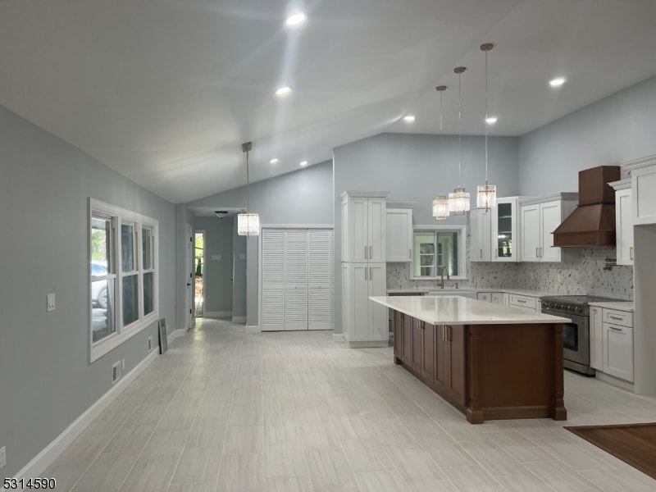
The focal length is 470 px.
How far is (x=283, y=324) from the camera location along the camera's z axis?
29.3ft

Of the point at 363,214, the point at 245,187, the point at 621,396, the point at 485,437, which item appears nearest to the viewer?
the point at 485,437

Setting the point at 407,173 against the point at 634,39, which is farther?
the point at 407,173

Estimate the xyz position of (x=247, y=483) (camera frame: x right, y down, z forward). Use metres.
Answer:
(-0.51, 1.51, 2.98)

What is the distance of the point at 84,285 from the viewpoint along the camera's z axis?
4.00 meters

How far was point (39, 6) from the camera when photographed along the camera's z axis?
188 cm

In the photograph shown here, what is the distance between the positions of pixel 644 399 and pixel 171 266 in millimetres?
6894

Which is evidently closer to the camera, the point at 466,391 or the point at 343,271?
the point at 466,391

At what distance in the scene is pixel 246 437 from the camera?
12.3ft

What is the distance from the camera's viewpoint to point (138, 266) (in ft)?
19.3

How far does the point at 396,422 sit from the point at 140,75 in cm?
332

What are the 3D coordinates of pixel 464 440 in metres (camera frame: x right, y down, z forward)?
(1.06, 1.52, 3.65)

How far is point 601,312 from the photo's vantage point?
5297 millimetres

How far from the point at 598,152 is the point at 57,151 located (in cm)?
625

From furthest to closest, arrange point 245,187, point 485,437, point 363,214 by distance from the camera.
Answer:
point 245,187
point 363,214
point 485,437

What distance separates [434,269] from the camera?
26.7 feet

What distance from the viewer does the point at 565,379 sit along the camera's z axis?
5473 millimetres

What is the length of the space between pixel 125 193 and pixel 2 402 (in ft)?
9.84

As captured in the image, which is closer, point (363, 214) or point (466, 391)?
point (466, 391)

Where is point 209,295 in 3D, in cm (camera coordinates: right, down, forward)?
(-276, 115, 1091)

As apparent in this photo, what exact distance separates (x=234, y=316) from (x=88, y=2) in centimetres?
857

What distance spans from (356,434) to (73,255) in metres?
2.70

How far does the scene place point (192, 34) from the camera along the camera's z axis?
252 centimetres
